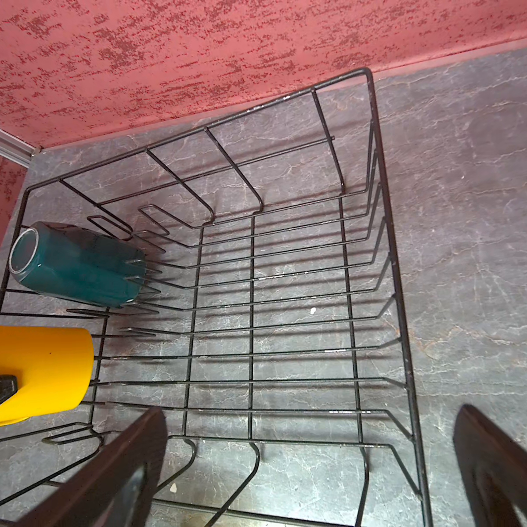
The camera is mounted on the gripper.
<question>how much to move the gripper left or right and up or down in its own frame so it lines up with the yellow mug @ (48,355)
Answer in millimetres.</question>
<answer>Left: 251 millimetres, then down: 119 millimetres</answer>
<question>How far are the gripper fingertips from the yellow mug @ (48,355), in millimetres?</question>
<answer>Approx. 316 millimetres</answer>
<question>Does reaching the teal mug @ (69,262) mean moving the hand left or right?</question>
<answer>Left</answer>
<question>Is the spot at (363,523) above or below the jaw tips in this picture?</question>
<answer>Below</answer>
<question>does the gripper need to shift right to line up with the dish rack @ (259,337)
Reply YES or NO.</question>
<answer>NO</answer>
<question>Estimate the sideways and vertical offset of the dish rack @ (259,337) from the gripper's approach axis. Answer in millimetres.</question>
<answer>Left: 56 millimetres, then down: 142 millimetres</answer>
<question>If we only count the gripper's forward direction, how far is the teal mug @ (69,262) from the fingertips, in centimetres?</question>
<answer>Approx. 21.2 centimetres</answer>
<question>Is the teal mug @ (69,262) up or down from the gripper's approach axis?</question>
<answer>Down</answer>
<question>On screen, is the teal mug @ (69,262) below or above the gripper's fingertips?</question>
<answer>Above</answer>
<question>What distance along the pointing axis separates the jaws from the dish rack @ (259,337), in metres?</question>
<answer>Approx. 0.205 metres</answer>
